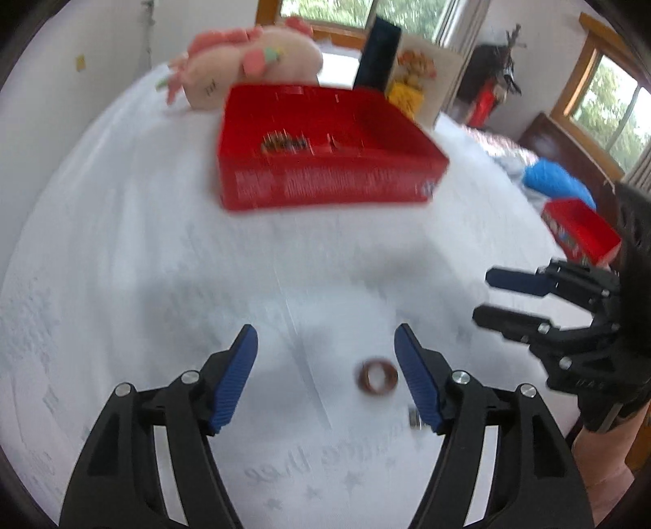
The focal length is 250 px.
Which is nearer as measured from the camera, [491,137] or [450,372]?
[450,372]

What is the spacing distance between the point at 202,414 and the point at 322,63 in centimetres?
55.0

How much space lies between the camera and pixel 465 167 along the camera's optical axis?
396 millimetres

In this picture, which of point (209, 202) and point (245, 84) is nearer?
point (209, 202)

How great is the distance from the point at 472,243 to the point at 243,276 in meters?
0.264

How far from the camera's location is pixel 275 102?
0.334 m

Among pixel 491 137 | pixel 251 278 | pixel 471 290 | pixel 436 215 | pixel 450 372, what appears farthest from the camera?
pixel 491 137

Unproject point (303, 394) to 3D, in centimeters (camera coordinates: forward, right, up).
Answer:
(15.5, -1.6, -8.6)

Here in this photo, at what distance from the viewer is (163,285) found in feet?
0.578

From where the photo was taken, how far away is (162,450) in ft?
0.356

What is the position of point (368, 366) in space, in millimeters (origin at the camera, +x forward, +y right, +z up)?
(170, 31, -72)

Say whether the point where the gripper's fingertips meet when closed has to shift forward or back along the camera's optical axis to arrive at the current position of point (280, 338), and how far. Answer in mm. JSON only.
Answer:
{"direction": "forward", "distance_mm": 44}

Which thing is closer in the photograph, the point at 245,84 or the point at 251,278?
the point at 251,278

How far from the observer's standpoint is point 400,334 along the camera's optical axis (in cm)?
11.3

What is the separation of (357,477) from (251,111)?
47.3 centimetres

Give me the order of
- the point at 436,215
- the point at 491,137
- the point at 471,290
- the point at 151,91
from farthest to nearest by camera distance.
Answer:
the point at 491,137
the point at 151,91
the point at 436,215
the point at 471,290

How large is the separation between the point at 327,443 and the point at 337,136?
0.386 meters

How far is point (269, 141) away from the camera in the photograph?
0.949ft

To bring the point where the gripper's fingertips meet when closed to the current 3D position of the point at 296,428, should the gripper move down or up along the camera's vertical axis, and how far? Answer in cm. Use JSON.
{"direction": "down", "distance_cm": 7.2}

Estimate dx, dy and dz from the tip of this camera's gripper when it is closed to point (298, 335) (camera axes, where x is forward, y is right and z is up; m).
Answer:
(0.048, -0.021, -0.015)

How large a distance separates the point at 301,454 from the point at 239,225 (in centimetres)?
19.9

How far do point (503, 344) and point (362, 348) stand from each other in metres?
0.158

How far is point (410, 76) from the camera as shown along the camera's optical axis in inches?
14.33

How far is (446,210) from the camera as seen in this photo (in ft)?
0.978

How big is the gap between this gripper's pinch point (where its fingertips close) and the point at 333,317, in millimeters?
61

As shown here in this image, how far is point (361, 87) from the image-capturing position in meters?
0.357

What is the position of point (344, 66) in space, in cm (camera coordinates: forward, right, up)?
(75.4, 7.1, 80.0)
